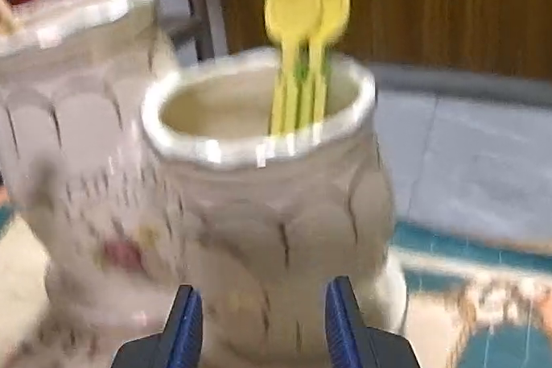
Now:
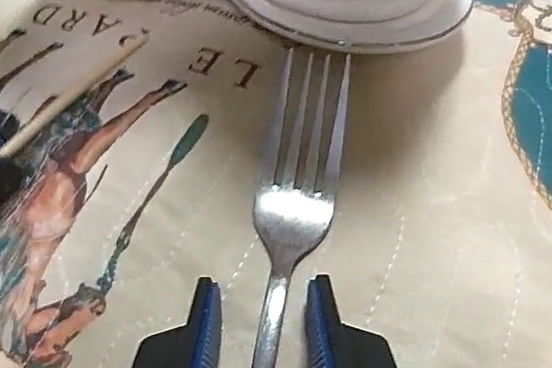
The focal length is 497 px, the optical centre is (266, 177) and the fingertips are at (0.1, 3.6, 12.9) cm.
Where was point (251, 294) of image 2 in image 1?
out of view
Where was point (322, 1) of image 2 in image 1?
[263, 352]
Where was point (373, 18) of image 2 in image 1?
[307, 363]
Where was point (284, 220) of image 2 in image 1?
out of view
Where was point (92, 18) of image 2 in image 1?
[87, 343]
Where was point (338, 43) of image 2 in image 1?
out of view
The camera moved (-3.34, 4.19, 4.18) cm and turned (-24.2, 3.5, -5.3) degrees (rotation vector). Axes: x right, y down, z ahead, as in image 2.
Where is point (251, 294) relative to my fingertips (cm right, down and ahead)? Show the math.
Match in image 1: out of view, so can't triangulate
Depth ≈ 12.9 cm
Right of the camera = (x - centre x) × depth / focal length = (251 - 266) × 12.9 / 497 = -0.4 cm
Down from the camera = (y - centre y) × depth / focal length = (294 - 177) × 12.9 / 497 = 3.0 cm
Offset = (right, down, depth) - fingertips = (-0.4, 3.0, 12.9) - (0.1, 3.6, 12.9) = (-0.5, -0.6, 0.0) cm
Between the fingers? yes
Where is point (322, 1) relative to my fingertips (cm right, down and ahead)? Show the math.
Match in image 1: (263, 352)
Lens distortion: too large to triangulate
Depth ≈ 15.3 cm
Right of the camera ≈ 1.8 cm
Down from the camera ≈ -5.7 cm
Offset = (right, down, depth) - fingertips = (1.8, -5.7, 15.3) - (0.1, 3.6, 12.9) = (1.7, -9.3, 2.4) cm
Between the fingers? no
